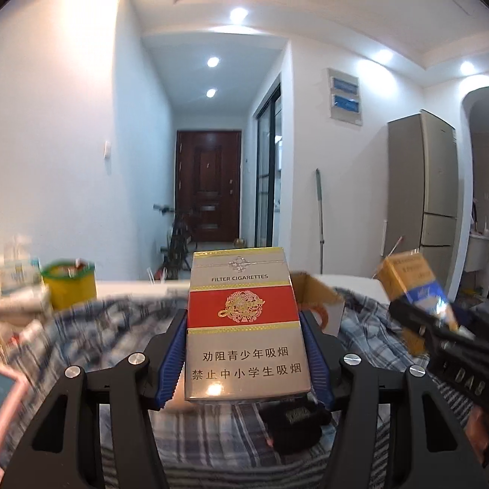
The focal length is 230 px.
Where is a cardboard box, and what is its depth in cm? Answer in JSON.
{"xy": [245, 347], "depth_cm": 9.7}
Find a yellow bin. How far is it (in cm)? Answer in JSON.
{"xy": [70, 281], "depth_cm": 38.9}
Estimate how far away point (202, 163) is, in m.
3.928
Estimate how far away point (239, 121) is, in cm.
377.0
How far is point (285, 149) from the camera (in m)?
1.713
